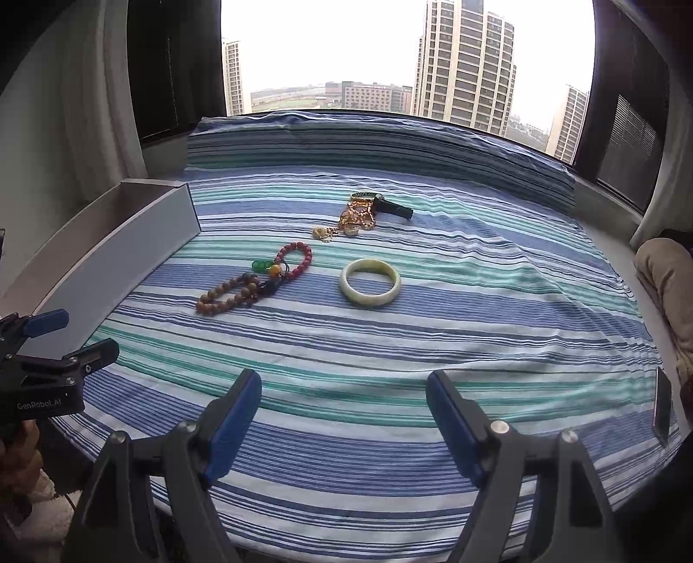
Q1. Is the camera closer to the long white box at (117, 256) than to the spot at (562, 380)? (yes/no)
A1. no

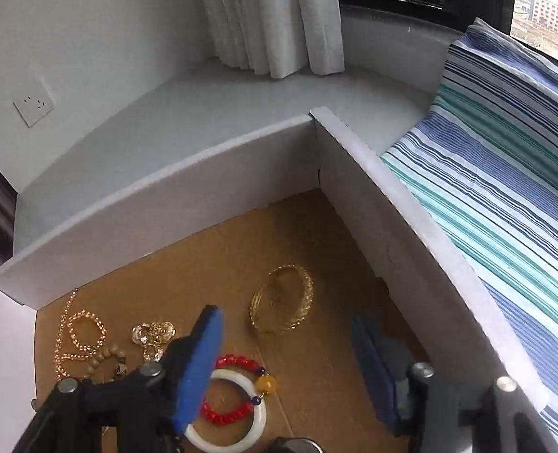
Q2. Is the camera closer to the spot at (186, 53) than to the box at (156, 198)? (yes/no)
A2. no

